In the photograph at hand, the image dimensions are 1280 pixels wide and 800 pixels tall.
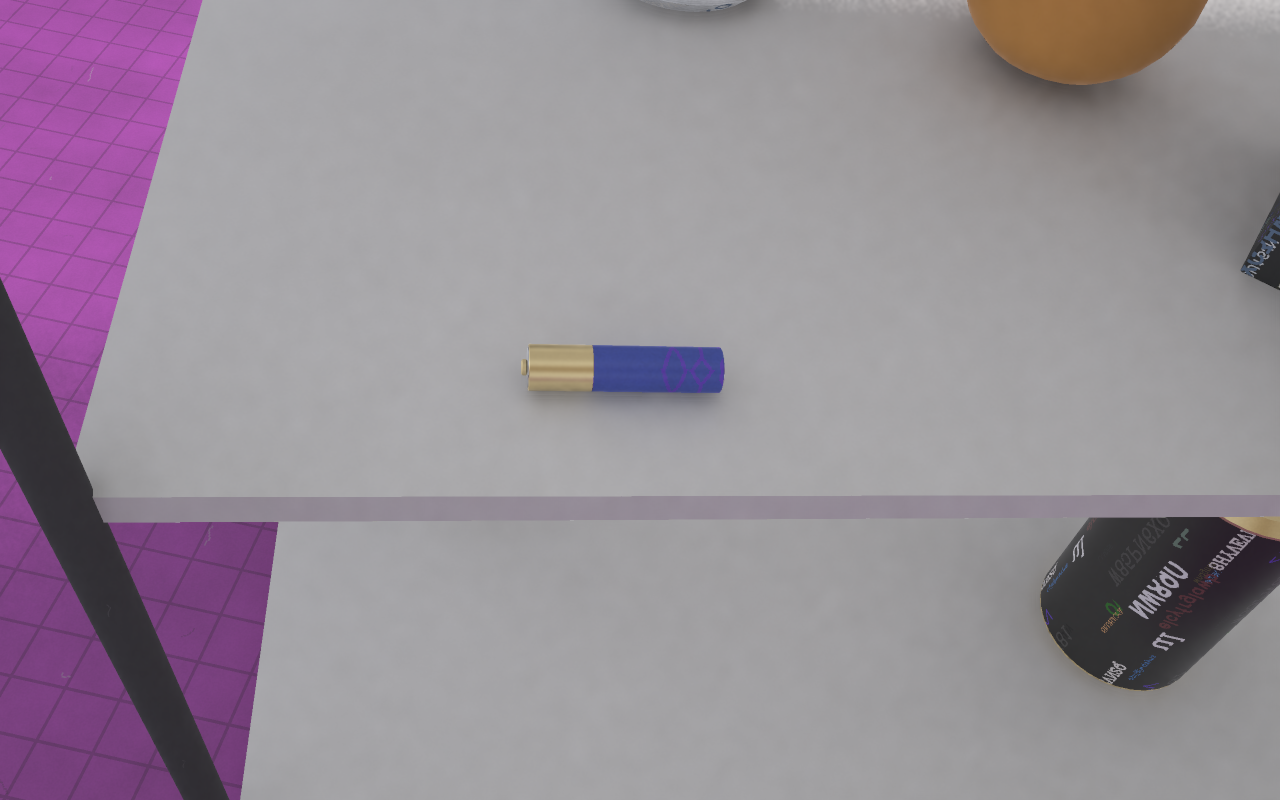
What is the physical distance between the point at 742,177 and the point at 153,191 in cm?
15.2

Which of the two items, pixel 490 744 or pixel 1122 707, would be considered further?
pixel 1122 707

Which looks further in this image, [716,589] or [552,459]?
[716,589]

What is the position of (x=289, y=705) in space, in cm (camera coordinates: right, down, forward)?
(-13.1, 11.4, 42.8)

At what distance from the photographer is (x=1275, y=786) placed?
1.486 ft

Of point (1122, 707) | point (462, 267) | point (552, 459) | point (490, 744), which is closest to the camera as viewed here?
point (552, 459)

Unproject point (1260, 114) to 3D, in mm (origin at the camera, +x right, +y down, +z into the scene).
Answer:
(197, -91, 365)

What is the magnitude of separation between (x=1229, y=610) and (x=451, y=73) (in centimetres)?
32.9

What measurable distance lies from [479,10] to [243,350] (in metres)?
0.149

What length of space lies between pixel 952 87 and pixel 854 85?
3.2 cm

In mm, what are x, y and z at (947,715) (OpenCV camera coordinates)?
(122, 125, 456)

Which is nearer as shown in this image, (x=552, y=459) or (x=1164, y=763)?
(x=552, y=459)

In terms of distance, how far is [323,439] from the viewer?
9.61 inches

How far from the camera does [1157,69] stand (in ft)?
1.230

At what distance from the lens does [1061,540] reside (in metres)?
0.517

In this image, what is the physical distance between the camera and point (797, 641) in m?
0.469

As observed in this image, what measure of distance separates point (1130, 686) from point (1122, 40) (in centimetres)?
26.6

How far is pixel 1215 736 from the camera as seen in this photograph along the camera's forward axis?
0.464 metres

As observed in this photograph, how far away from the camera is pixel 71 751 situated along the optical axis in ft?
1.369

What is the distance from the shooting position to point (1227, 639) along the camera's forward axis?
0.494m

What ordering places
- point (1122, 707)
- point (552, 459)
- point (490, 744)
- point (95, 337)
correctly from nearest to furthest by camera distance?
point (552, 459), point (490, 744), point (1122, 707), point (95, 337)

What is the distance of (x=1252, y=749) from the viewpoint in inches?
18.19

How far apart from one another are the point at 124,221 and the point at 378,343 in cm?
39.3
